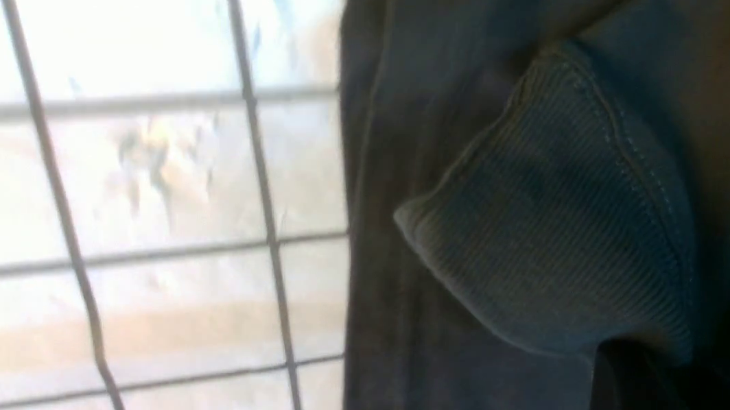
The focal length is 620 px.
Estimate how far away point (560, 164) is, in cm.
13.9
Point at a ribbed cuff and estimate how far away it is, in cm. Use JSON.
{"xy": [558, 225], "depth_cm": 13.7}
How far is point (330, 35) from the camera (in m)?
0.150
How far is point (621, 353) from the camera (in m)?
0.109
